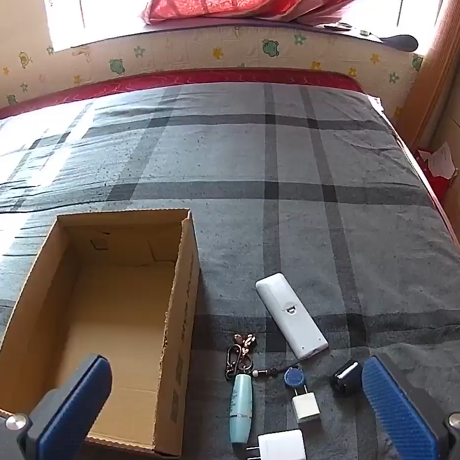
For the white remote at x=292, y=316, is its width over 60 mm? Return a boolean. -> false
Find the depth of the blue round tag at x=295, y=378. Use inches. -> It's roughly 14.2 in from the lens.
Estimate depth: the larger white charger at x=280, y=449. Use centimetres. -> I'd estimate 29.6 cm.
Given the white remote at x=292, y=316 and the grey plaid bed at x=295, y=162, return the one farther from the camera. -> That would be the grey plaid bed.
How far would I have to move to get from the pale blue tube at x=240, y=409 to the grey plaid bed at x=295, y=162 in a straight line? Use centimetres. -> Around 51.9 cm, point to point.
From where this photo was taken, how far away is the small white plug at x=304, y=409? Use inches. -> I'd say 12.9 in.
